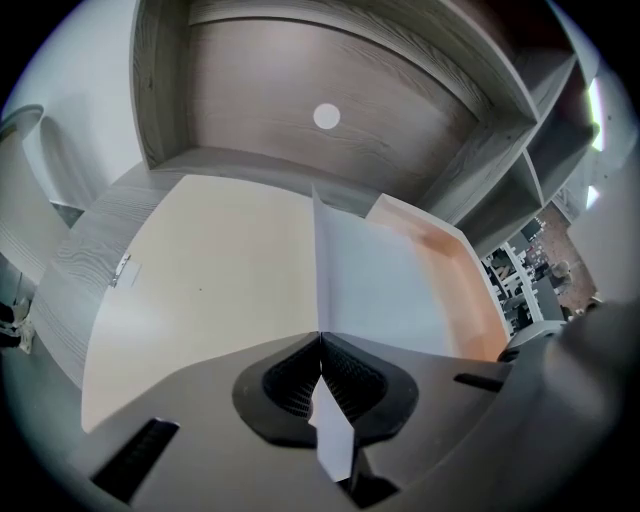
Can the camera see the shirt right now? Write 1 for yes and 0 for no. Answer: 0
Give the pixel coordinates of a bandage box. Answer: Not in the image
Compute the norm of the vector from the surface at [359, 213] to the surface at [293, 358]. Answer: ~23.9cm
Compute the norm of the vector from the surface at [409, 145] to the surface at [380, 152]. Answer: ~6.7cm
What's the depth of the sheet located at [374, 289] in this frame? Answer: ~17.3cm
